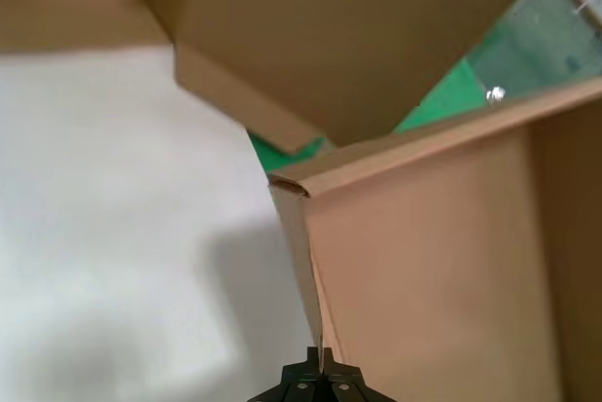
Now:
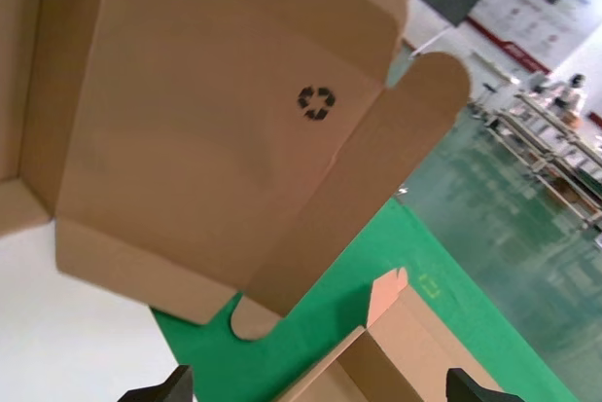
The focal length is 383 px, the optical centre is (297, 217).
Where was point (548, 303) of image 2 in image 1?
out of view
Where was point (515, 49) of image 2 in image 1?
out of view
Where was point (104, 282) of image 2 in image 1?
[211, 101]
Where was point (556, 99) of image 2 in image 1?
out of view
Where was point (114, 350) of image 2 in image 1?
[217, 154]
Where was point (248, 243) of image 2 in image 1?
[341, 80]
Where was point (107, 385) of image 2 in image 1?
[211, 177]
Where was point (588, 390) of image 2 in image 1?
out of view
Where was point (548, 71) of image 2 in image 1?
out of view
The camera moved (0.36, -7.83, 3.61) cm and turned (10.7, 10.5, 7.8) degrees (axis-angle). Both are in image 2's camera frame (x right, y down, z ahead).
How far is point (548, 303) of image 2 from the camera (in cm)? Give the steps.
Match in image 1: out of view, so can't triangulate
Depth by eye ≈ 298.7 cm
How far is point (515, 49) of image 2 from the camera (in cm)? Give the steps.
Match in image 1: out of view, so can't triangulate
Depth by eye ≈ 517.8 cm
